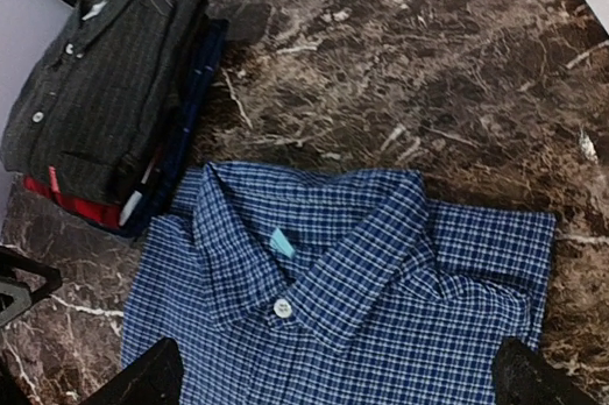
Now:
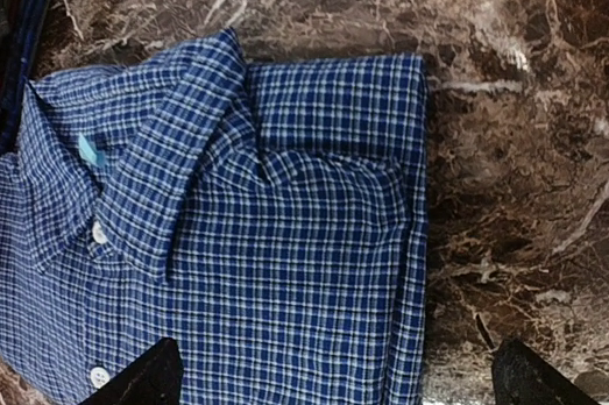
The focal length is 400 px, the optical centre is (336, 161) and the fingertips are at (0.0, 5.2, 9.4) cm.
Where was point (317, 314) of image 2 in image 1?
[457, 388]
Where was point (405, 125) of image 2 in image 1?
[539, 266]
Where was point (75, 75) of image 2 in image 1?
[264, 171]
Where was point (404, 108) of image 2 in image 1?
[540, 255]
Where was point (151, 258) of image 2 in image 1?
[340, 338]
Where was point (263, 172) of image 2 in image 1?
[439, 288]
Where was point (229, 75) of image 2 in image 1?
[420, 212]
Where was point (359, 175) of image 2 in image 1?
[506, 298]
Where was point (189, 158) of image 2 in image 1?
[385, 271]
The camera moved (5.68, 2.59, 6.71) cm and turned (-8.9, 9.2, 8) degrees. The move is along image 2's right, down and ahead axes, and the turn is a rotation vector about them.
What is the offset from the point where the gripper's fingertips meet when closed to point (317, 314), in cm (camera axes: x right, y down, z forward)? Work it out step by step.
In image 1: (457, 388)
Lens distortion: too large to triangulate
Depth by eye ≈ 14.3 cm
Right of the camera ≈ -0.7 cm
Down from the camera ≈ 5.7 cm
Offset = (right, down, depth) − fingertips = (-0.7, 5.7, 14.3) − (0.0, 5.2, 9.4) = (-0.7, 0.5, 4.9) cm
Is that point where the fingertips would close? no
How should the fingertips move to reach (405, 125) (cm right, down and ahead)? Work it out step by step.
In image 1: (539, 266)
Lens distortion: too large to triangulate
Depth by eye ≈ 15.1 cm
Right of the camera = (x − centre x) × depth ÷ focal length = (405 − 336) × 15.1 ÷ 400 = 2.6 cm
Down from the camera = (y − centre y) × depth ÷ focal length = (125 − 161) × 15.1 ÷ 400 = -1.4 cm
Offset = (right, down, depth) − fingertips = (2.6, -1.4, 15.1) − (0.0, 5.2, 9.4) = (2.6, -6.6, 5.7) cm
Is that point where the fingertips would close? no
